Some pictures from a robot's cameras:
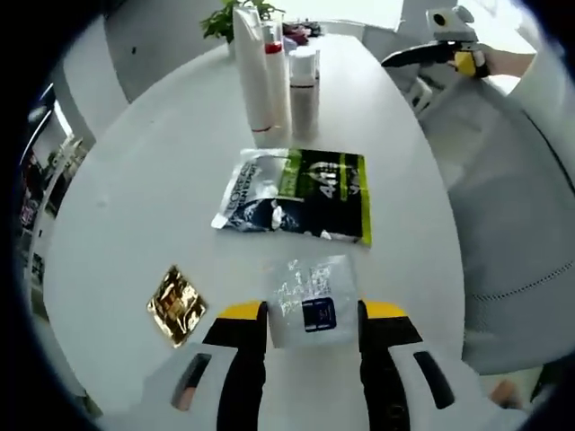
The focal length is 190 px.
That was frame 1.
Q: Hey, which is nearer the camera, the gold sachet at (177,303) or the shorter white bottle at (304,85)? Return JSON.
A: {"value": "gold sachet"}
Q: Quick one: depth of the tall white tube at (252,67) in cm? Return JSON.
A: {"value_cm": 13.0}
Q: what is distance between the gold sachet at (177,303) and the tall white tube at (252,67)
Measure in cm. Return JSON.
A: {"value_cm": 23.9}
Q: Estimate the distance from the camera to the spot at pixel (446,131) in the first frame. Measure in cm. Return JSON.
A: {"value_cm": 24.6}
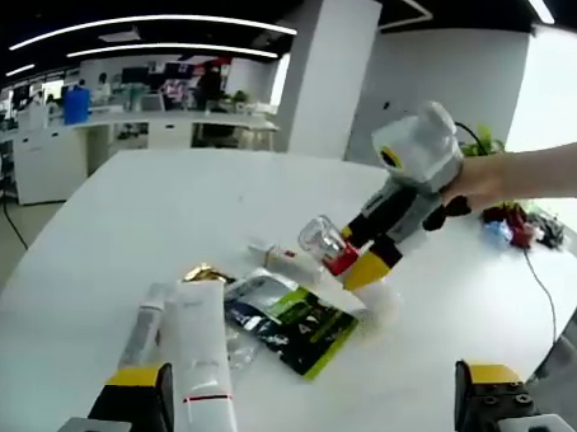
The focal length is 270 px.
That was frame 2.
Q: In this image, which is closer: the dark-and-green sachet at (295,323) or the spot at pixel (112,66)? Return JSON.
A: {"value": "dark-and-green sachet at (295,323)"}
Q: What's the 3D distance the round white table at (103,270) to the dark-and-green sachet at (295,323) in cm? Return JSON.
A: {"value_cm": 27.7}
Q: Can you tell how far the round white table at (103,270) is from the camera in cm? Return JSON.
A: {"value_cm": 30.9}
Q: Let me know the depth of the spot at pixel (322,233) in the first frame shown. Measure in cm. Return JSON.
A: {"value_cm": 17.7}
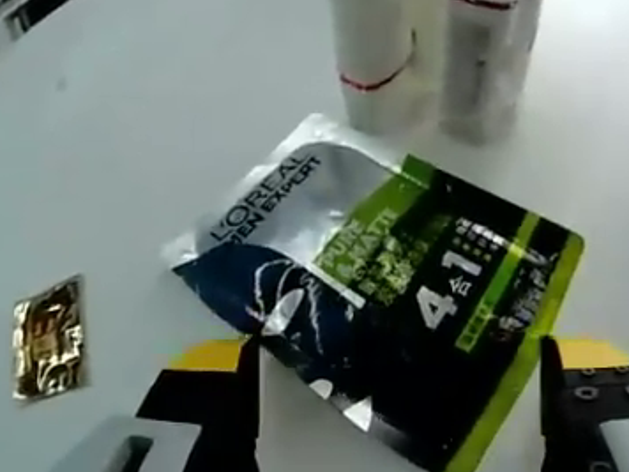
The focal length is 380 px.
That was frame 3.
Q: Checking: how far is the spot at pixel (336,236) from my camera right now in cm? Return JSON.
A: {"value_cm": 16.0}
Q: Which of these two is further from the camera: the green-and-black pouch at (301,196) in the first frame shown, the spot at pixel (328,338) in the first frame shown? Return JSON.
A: {"value": "green-and-black pouch at (301,196) in the first frame shown"}
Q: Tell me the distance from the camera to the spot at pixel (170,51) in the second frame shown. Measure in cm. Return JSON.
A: {"value_cm": 458.8}
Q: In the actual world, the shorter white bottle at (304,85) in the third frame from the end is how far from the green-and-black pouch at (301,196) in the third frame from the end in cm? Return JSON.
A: {"value_cm": 12.3}
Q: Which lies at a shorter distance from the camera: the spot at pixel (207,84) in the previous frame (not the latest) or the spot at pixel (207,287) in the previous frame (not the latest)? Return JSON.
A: {"value": "spot at pixel (207,287) in the previous frame (not the latest)"}
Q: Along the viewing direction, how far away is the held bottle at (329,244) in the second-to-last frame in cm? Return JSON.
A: {"value_cm": 25.7}
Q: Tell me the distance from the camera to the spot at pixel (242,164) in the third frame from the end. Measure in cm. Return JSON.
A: {"value_cm": 22.0}
